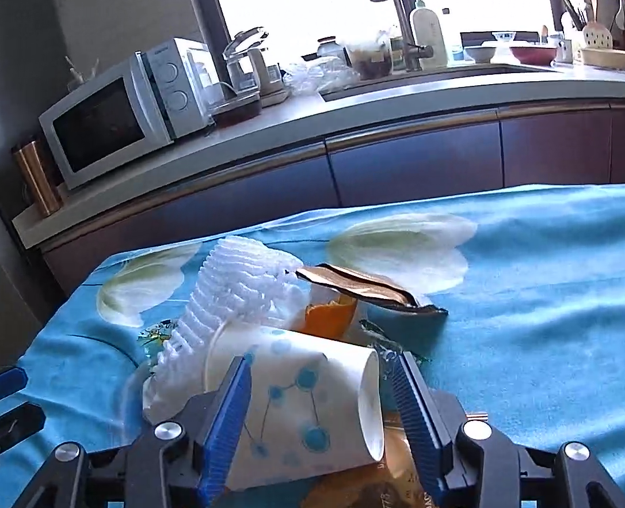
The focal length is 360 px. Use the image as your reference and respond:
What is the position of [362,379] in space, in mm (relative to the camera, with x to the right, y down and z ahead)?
(20, 50, 133)

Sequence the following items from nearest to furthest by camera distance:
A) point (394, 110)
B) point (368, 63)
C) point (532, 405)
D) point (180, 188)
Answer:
point (532, 405), point (394, 110), point (180, 188), point (368, 63)

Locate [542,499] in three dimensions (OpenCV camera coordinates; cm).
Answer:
(5.5, 5.8, 5.6)

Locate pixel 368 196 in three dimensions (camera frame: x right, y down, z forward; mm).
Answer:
(104, -109, 658)

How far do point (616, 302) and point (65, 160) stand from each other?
1.120 m

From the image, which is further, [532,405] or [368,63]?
[368,63]

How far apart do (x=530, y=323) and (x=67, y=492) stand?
24.8 cm

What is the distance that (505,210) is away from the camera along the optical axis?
0.969ft

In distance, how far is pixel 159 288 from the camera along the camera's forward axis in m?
0.377

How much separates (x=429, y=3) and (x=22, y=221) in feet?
4.363

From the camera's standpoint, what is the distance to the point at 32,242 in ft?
2.200

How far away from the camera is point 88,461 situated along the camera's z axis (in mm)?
63

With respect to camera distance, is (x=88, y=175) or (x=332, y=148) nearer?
(x=332, y=148)

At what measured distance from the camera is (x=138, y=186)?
24.94 inches

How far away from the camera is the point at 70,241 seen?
2.243 feet

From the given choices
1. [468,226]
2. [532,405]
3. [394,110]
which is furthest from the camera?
[394,110]

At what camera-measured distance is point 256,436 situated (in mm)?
139

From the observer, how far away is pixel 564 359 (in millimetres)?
168

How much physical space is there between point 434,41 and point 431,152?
59.3 cm

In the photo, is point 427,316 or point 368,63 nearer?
point 427,316

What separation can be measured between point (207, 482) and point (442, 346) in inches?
7.14

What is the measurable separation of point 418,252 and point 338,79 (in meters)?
0.840

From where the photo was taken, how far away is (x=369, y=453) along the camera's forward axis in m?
0.126
